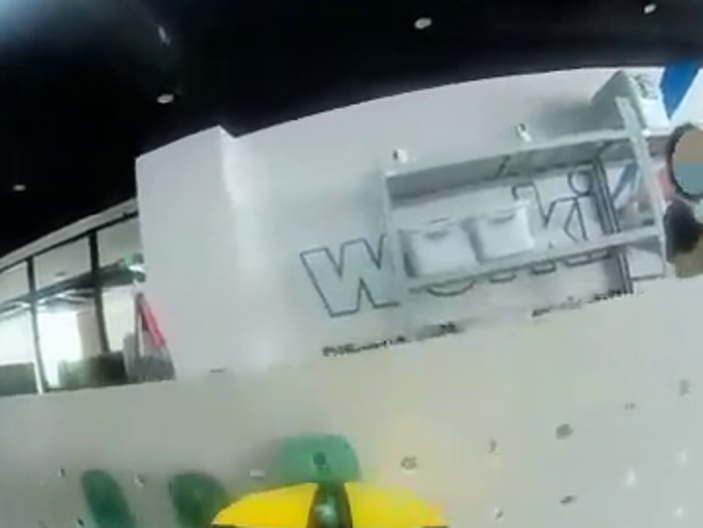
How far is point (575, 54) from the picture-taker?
7.967 feet

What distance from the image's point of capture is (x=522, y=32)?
2.242 metres

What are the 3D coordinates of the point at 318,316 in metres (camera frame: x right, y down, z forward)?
(-0.212, 0.334, 2.652)

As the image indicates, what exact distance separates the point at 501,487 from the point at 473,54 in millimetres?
2860

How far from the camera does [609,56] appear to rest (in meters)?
2.426

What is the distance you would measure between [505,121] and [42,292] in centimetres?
473.1

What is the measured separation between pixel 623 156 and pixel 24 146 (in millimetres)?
4074

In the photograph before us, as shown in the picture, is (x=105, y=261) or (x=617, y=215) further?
(x=105, y=261)

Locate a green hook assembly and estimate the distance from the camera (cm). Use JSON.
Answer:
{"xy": [312, 458], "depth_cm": 12.1}

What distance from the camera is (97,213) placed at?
3585 mm

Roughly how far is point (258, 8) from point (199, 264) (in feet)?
5.276

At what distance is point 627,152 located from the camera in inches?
83.95

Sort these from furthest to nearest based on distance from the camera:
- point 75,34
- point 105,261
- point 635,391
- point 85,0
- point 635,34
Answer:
point 105,261 > point 635,34 > point 75,34 > point 85,0 > point 635,391

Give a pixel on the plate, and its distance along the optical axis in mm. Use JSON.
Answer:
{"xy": [613, 454], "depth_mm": 108}

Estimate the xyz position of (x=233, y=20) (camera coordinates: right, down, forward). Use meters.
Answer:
(-0.596, -1.296, 1.870)

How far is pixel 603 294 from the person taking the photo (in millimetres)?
2359

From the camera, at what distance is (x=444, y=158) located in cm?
203.4

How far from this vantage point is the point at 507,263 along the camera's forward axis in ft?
6.219

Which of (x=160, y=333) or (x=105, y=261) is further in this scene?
(x=105, y=261)
